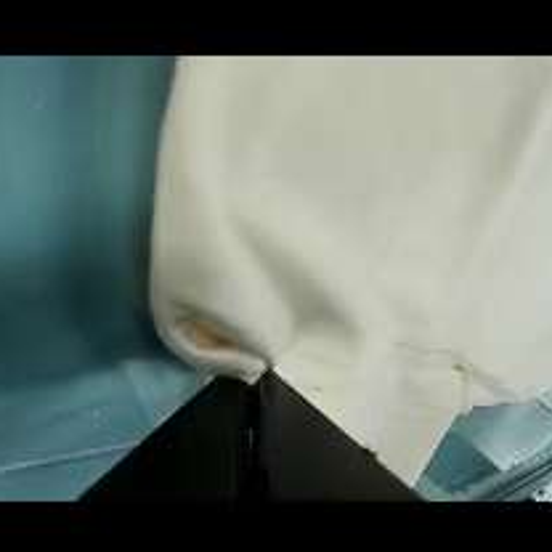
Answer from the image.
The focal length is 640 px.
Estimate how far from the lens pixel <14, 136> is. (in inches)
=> About 4.0 inches
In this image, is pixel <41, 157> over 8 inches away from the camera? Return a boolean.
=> False
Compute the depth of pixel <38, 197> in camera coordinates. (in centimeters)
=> About 11.0 centimeters
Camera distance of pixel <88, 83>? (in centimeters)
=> About 10.5 centimeters
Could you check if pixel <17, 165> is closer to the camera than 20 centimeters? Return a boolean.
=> True
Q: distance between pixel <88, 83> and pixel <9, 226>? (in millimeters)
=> About 28 millimeters
